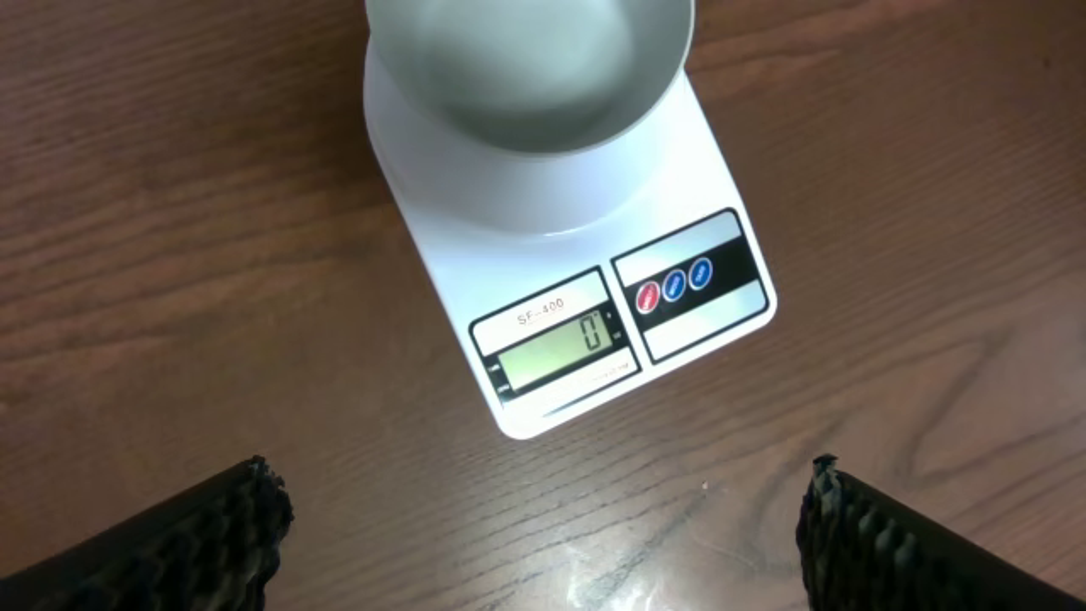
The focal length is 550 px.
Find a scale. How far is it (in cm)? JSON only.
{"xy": [560, 255], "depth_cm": 25.6}
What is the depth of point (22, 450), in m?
0.246
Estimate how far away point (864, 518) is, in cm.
8.1
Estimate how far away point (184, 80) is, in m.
0.261
